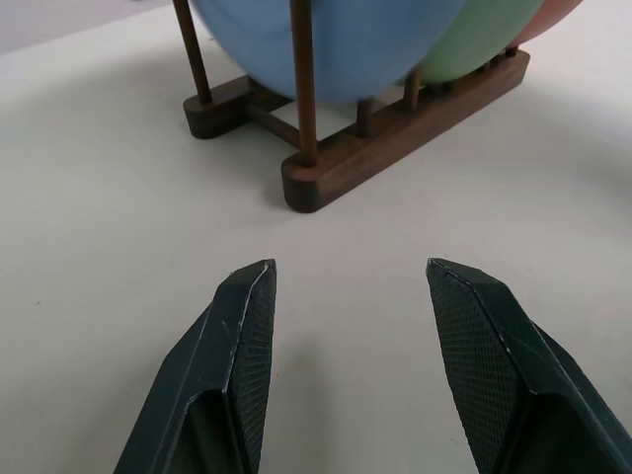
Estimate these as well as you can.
- camera-nearest of the rack @ x=395, y=129 and the blue plate @ x=326, y=39: The blue plate.
- pixel x=354, y=14 camera distance: 14.1 centimeters.
- distant one of pixel x=525, y=105, pixel x=254, y=391: Pixel x=525, y=105.
- pixel x=294, y=361 distance from lens: 12.8 centimeters.
- closer one (pixel x=509, y=115, pixel x=455, y=343): Pixel x=455, y=343.
